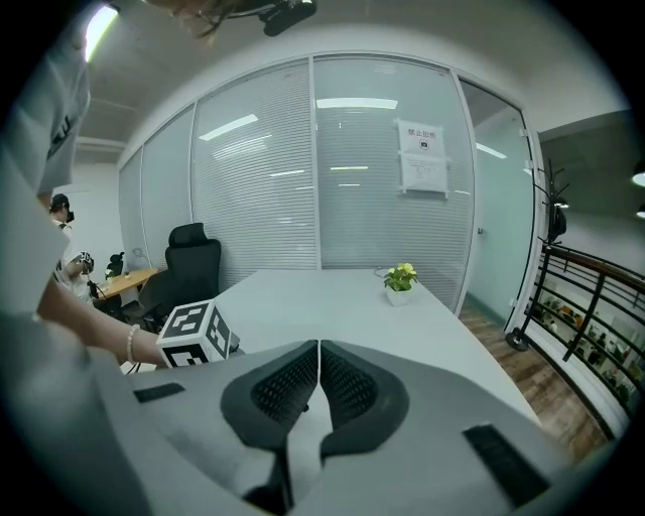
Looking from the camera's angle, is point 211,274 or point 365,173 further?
point 211,274

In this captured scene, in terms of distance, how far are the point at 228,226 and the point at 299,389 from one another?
118.0cm

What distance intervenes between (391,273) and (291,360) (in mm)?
516

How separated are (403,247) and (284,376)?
3.220 feet

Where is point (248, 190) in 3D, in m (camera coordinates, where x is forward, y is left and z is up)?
(0.900, 0.495, 0.473)

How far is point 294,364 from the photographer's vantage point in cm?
7.5

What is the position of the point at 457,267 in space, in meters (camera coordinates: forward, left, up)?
(0.858, -0.934, -0.039)

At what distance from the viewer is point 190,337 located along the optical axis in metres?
0.112

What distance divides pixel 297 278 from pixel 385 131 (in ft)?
3.348

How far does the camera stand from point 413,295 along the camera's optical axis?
0.568m

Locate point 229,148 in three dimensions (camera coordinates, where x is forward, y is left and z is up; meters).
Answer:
(0.831, 0.664, 0.806)

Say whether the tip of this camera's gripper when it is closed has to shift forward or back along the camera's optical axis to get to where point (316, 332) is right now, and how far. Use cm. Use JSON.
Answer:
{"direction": "forward", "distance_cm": 30.3}

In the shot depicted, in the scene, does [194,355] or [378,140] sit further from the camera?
[378,140]

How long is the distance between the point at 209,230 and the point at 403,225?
1.389 meters

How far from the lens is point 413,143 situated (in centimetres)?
69.5

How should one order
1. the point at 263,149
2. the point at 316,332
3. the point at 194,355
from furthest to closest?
1. the point at 263,149
2. the point at 316,332
3. the point at 194,355

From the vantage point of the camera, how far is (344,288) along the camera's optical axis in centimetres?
67.6

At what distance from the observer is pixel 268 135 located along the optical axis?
30.95 inches

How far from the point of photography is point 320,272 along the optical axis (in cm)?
90.5

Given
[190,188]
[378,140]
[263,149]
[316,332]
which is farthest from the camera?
[190,188]

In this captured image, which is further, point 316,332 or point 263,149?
point 263,149

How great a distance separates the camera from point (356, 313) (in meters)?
0.488

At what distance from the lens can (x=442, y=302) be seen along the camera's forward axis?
935 mm

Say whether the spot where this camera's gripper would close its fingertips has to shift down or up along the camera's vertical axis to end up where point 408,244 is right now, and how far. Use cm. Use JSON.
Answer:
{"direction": "up", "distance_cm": 16.3}

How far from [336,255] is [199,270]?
3.273 ft

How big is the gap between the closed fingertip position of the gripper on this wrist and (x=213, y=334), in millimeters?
121

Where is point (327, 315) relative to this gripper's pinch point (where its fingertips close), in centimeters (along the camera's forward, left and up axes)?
(37.8, -2.1, -12.5)
